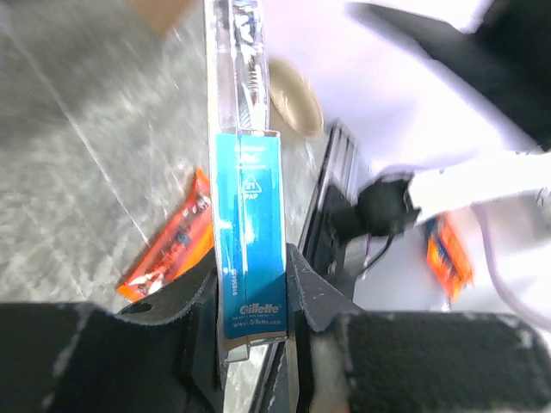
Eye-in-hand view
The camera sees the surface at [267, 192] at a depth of 11.5 centimeters.
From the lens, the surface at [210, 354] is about 8.8 centimeters away.
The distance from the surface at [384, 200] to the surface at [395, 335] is 47.9 centimeters.
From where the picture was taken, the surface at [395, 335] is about 3.2 centimeters away.
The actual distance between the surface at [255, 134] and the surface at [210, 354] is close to 7.0 centimeters.
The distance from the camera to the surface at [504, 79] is 16.9 centimeters.
